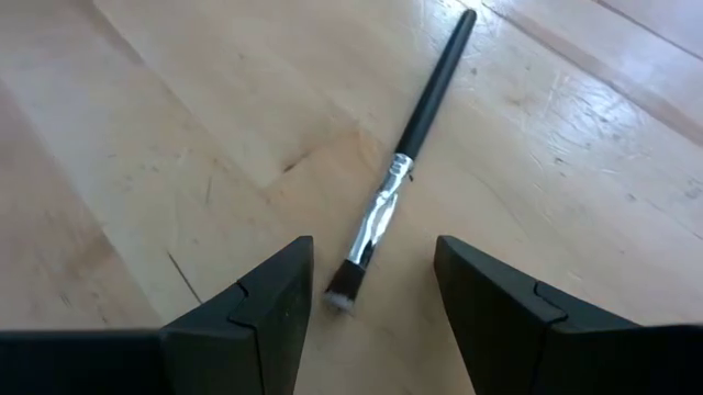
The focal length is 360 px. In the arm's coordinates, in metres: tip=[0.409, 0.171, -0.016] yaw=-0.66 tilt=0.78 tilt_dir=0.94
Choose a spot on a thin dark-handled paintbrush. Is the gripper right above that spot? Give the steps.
Thin dark-handled paintbrush: at (397, 165)
Going straight down, the gripper lands at: (384, 255)
Error right in the picture: about 0.004 m
Error up in the picture: about 0.029 m
Picture right, in the arm's axes = (cos(yaw), sin(yaw)) = (cos(-0.66), sin(-0.66)) = (0.790, -0.613)
Picture up, in the arm's axes = (-sin(yaw), cos(yaw)) = (0.613, 0.790)
Move = error right * picture right + error up * picture up = 0.004 * (0.790, -0.613) + 0.029 * (0.613, 0.790) = (0.021, 0.020) m
New position = tip + move = (0.409, 0.171) + (0.021, 0.020) = (0.430, 0.191) m
Distance to move = sqrt(0.021^2 + 0.020^2) = 0.029 m
Lined up (within 0.02 m)? 0.029 >= 0.02, so no
